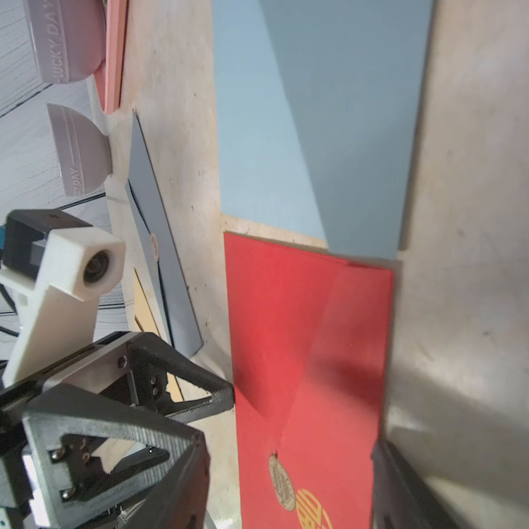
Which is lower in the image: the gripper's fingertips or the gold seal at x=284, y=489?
the gold seal at x=284, y=489

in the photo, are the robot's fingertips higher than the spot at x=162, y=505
yes

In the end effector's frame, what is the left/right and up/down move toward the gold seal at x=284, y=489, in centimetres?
left by 0.4 centimetres, down by 6.7 centimetres

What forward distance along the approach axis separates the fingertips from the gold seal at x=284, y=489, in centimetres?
2.8 centimetres

